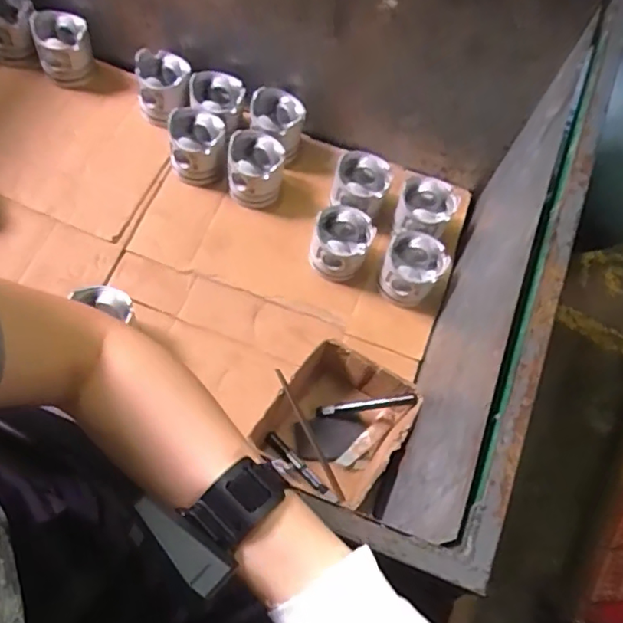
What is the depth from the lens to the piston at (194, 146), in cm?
95.8
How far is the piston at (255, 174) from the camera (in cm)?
96.4
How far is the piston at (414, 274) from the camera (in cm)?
91.1
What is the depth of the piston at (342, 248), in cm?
90.5
